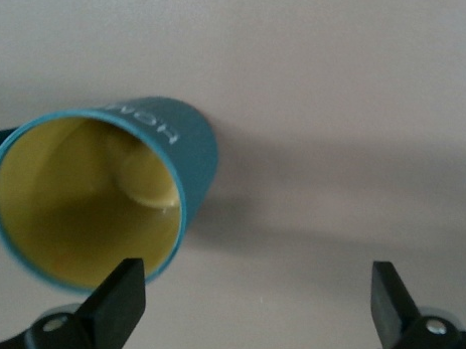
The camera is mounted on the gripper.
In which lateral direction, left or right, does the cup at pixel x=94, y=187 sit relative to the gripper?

Left.

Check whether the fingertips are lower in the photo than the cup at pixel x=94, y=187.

Yes.

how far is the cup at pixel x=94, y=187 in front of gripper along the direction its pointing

Close to 8.0 centimeters.

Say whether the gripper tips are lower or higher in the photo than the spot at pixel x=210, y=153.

The gripper tips are lower in the photo.

